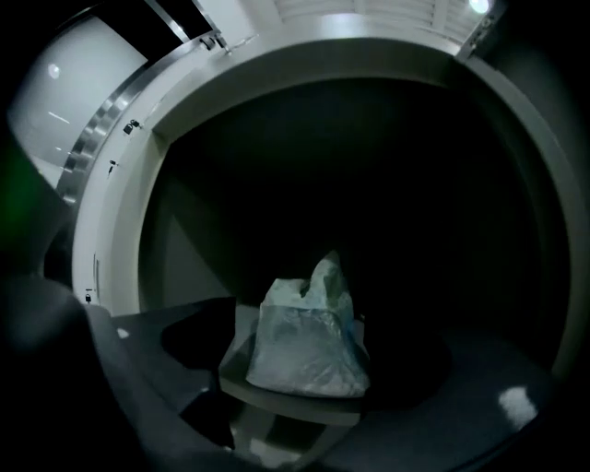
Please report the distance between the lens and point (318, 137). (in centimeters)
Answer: Around 10.1 cm.
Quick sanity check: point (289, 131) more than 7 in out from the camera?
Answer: No.
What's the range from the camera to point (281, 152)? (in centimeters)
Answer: Around 11.9 cm.
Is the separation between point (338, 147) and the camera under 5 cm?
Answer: No.
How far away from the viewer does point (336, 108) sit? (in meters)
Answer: Around 0.075 m.
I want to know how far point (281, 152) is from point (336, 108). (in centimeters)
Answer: Around 6.2 cm.
